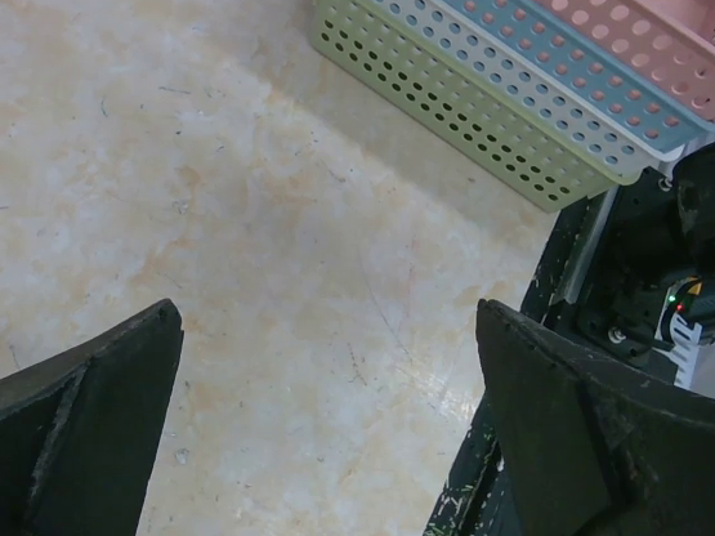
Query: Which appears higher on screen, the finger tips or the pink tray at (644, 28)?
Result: the pink tray at (644, 28)
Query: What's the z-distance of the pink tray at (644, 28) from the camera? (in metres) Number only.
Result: 0.285
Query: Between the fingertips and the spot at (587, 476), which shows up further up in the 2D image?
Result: the fingertips
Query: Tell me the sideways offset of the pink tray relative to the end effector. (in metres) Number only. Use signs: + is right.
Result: 0.180
